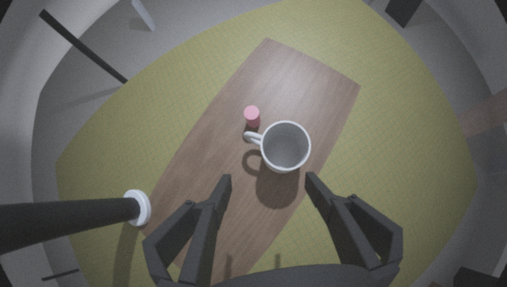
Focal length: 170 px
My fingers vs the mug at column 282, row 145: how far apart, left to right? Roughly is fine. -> Right 39 mm
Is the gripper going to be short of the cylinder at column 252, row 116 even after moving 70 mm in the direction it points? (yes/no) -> Yes
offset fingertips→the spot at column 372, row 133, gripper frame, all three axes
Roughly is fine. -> Right 254 mm; up 26 mm; forward 178 mm
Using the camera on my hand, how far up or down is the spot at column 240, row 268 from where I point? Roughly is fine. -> Down 245 mm
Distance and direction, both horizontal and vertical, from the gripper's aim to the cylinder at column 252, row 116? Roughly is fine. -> Left 20 mm; up 57 mm
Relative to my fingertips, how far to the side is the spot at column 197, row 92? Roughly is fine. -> Left 156 mm
